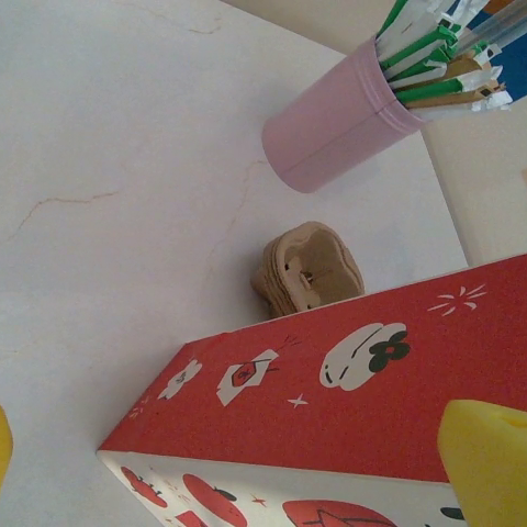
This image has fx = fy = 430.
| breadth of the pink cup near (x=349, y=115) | 4in |
